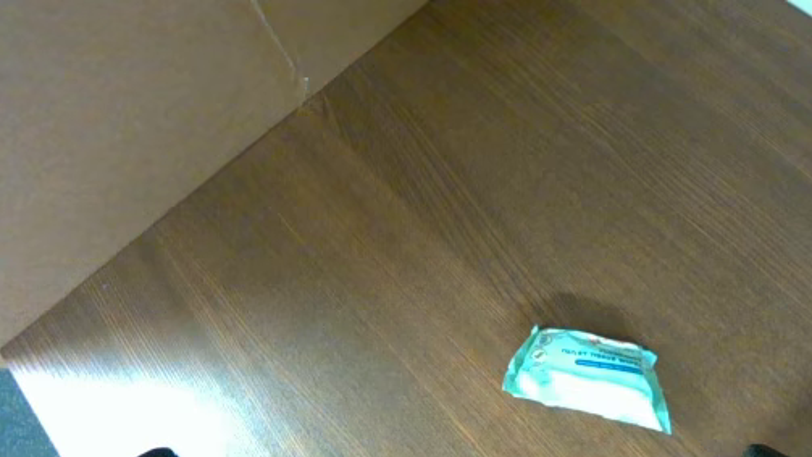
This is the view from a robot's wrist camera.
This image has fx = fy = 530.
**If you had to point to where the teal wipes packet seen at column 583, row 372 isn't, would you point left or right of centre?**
Left.

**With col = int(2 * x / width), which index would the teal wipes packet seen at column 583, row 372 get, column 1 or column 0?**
Column 1.

